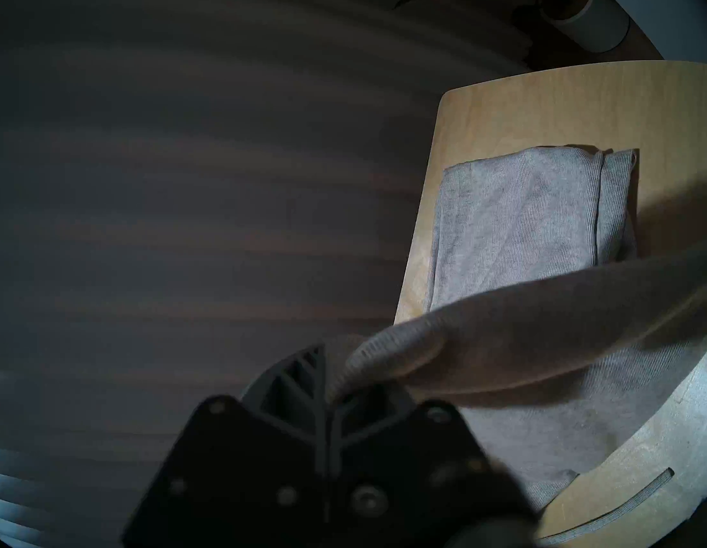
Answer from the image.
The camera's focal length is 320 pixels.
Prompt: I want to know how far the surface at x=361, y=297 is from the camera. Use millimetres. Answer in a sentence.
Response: The surface at x=361, y=297 sits 1111 millimetres from the camera.

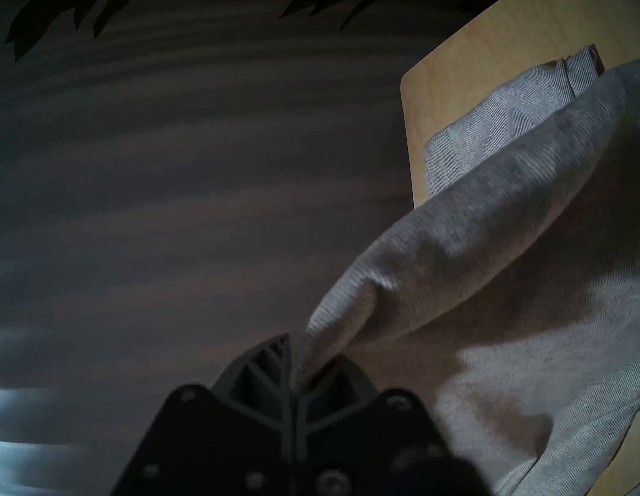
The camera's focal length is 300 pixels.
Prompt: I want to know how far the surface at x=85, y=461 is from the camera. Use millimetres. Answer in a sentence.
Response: The surface at x=85, y=461 sits 829 millimetres from the camera.

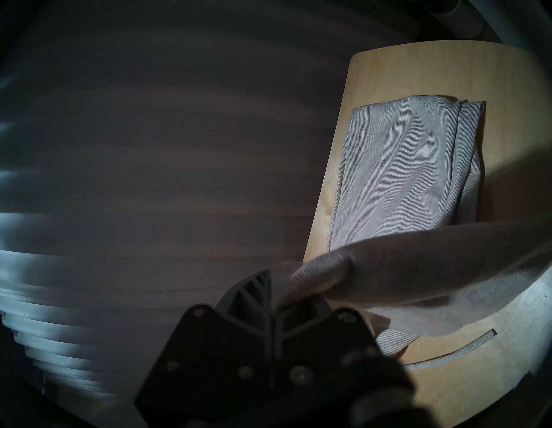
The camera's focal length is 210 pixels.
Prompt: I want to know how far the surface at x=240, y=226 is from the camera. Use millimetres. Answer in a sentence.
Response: The surface at x=240, y=226 sits 1076 millimetres from the camera.

